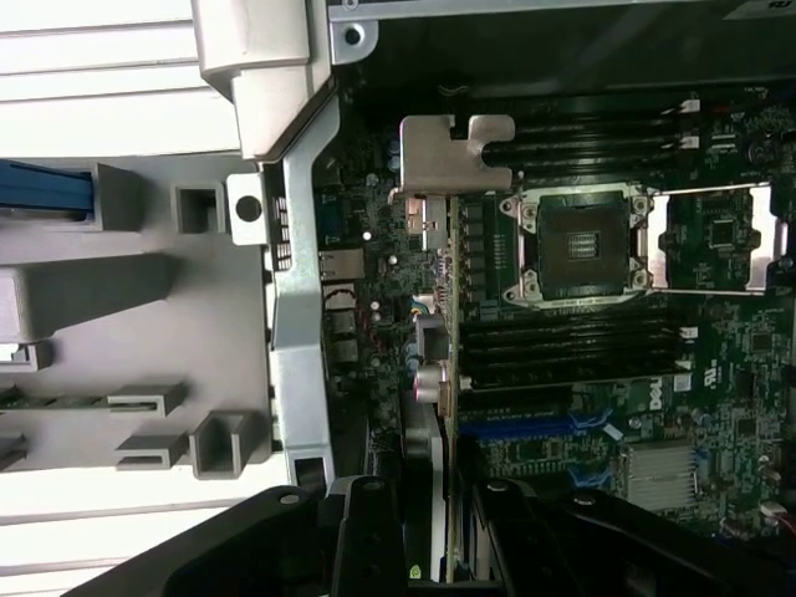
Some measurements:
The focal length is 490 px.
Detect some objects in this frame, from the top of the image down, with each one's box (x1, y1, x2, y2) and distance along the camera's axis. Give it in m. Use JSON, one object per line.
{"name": "black memory slot", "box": [515, 107, 699, 133], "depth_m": 0.295}
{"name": "black memory slot", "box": [515, 119, 682, 141], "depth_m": 0.296}
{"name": "black memory slot", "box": [483, 134, 682, 159], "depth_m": 0.298}
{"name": "black memory slot", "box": [483, 139, 679, 167], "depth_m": 0.298}
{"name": "black memory slot", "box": [483, 150, 678, 178], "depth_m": 0.300}
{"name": "blue plastic part", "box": [0, 160, 95, 216], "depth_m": 0.222}
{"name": "black memory slot", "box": [501, 160, 678, 180], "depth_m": 0.300}
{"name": "black memory slot", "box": [460, 307, 672, 333], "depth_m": 0.314}
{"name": "black memory slot", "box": [460, 313, 677, 347], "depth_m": 0.313}
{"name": "black memory slot", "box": [460, 326, 675, 354], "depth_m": 0.314}
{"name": "black memory slot", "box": [461, 333, 679, 367], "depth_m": 0.315}
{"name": "black memory slot", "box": [461, 345, 678, 377], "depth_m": 0.316}
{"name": "black memory slot", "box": [471, 353, 679, 392], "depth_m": 0.308}
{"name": "blue PCIe slot", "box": [459, 409, 612, 440], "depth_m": 0.318}
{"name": "blue plastic part", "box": [567, 466, 612, 489], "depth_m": 0.321}

